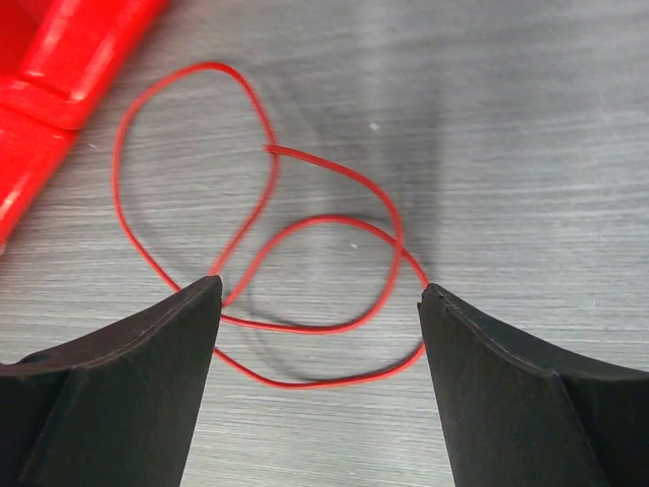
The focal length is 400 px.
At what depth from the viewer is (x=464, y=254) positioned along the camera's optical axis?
187mm

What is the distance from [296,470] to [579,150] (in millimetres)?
238

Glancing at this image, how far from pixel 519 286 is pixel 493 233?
0.029m

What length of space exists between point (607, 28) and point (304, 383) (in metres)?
0.217

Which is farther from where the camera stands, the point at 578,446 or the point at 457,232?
the point at 457,232

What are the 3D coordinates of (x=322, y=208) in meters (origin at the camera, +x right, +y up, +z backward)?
(-0.002, 0.017, -0.197)

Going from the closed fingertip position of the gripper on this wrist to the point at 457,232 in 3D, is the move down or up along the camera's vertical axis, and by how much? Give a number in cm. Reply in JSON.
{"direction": "up", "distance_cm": 2.3}

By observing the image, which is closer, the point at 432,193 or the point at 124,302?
the point at 432,193

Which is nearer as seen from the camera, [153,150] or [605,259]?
[605,259]

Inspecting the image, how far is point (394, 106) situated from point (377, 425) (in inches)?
6.80

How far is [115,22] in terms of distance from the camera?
0.157 metres

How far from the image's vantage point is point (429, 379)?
210 mm

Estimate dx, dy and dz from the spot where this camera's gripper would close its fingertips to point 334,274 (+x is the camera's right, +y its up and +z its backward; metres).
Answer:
(0.007, 0.002, -0.056)

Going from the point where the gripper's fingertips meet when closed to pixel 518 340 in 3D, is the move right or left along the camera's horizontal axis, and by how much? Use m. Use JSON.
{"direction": "right", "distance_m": 0.047}

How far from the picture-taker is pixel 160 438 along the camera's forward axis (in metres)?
0.099

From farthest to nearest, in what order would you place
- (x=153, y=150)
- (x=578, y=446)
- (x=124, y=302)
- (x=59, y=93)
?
(x=124, y=302) → (x=153, y=150) → (x=59, y=93) → (x=578, y=446)

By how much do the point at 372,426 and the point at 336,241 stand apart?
0.112 m

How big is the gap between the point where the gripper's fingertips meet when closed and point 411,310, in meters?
0.072

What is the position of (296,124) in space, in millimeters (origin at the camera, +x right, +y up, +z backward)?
(-14, 56, -188)

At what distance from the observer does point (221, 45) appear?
0.609 feet

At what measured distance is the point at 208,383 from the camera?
247mm

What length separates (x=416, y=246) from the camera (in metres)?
0.192

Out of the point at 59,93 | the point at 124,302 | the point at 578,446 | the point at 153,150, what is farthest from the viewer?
the point at 124,302

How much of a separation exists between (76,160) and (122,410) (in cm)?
19.2

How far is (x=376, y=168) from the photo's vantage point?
0.185 meters

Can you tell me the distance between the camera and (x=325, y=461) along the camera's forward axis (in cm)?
24.3

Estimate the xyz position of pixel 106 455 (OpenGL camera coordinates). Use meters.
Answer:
(-0.042, -0.041, -0.075)
